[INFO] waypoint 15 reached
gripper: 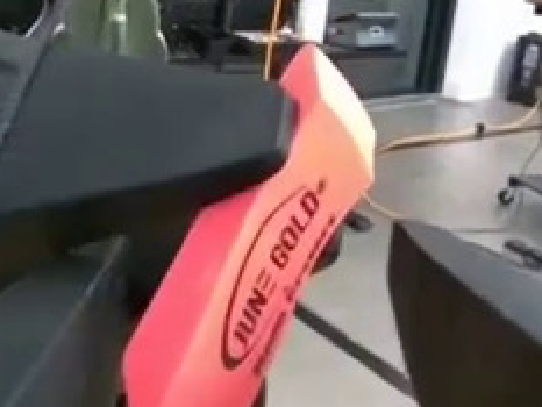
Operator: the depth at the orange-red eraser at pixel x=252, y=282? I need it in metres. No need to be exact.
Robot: approximately 0.1 metres
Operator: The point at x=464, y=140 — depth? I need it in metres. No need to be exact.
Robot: approximately 4.7 metres
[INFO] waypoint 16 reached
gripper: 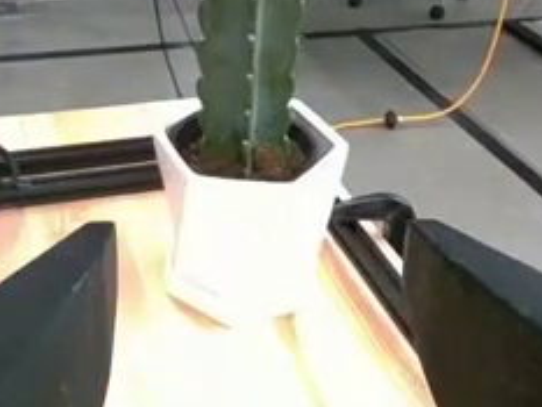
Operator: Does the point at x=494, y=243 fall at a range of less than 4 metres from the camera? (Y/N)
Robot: Y
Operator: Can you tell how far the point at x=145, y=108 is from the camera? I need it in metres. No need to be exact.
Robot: approximately 0.9 metres
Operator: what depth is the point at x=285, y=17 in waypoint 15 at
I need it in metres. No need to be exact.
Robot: approximately 3.0 metres
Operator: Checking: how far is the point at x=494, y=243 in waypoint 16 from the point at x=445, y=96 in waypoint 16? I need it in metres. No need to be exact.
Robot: approximately 0.9 metres
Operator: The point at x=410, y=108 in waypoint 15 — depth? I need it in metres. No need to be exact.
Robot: approximately 5.1 metres
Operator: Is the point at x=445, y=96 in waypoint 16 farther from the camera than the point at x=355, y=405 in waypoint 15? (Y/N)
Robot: Y
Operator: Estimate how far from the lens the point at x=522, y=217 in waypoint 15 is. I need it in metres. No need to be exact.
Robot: approximately 3.6 metres
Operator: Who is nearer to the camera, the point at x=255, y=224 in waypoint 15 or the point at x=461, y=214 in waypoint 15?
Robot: the point at x=255, y=224 in waypoint 15
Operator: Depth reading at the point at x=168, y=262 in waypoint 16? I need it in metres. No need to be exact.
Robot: approximately 0.6 metres
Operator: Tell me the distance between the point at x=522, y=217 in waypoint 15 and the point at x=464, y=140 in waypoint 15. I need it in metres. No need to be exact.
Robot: approximately 1.2 metres
